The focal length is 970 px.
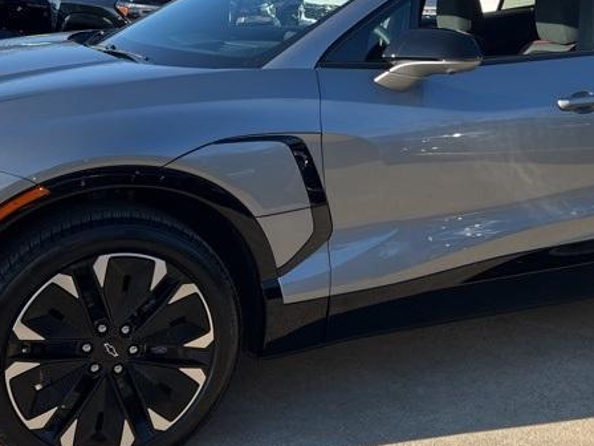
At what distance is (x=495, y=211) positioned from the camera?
3345 mm

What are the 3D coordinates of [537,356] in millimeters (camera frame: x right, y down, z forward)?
(973, 534, 3955)

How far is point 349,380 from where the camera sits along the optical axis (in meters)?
3.74

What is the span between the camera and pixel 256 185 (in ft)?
9.68

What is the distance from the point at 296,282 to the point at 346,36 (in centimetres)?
81

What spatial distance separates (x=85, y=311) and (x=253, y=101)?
79 cm

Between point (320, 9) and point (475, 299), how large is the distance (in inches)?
45.1

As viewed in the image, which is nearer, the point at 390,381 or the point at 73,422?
the point at 73,422

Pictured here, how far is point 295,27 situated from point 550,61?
95 cm

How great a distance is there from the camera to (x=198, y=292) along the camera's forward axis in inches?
116

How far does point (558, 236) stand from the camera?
349cm

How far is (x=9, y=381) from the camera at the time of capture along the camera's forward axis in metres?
2.83

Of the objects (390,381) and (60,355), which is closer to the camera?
(60,355)

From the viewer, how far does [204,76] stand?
9.90 ft

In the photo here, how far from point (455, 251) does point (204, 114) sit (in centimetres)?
100

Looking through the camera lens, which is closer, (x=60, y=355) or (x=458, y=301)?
(x=60, y=355)

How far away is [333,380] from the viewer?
374 centimetres

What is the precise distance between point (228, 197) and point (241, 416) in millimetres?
903

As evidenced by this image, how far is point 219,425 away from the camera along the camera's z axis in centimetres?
339

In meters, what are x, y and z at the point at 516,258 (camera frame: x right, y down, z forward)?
(0.78, 0.12, 3.43)

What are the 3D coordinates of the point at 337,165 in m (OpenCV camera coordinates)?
(0.13, -0.18, 3.05)
